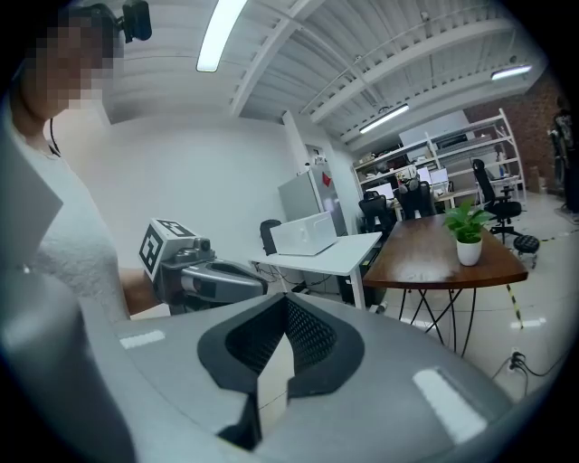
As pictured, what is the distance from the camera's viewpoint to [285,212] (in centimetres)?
182.5

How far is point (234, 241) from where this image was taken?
1403 millimetres

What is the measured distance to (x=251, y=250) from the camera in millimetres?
1490

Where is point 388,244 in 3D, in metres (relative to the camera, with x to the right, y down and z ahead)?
(0.606, 0.092, 0.716)

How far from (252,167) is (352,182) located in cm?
263.9

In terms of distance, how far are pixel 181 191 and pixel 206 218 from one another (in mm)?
388

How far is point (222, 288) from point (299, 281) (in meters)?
1.751

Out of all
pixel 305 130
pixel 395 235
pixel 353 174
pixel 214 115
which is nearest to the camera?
pixel 395 235

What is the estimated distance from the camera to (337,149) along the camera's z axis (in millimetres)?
3144

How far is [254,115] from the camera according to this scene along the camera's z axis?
1.858 m

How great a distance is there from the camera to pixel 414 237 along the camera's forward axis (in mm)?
650

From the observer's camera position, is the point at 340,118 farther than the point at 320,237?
Yes

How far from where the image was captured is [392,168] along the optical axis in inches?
106.83

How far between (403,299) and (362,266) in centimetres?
65.3

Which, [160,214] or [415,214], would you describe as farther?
[415,214]

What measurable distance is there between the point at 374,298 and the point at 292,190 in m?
1.461

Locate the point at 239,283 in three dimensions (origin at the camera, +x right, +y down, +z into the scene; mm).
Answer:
(-54, 61, 143)

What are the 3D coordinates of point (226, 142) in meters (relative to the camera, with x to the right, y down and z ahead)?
(-0.784, -1.115, 1.503)

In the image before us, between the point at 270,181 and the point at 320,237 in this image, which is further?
the point at 270,181

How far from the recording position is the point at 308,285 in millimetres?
1753

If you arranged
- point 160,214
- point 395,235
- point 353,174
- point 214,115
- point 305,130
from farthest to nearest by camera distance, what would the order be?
1. point 353,174
2. point 305,130
3. point 214,115
4. point 160,214
5. point 395,235

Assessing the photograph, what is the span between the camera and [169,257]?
0.142 meters

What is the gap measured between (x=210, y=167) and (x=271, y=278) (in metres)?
1.456
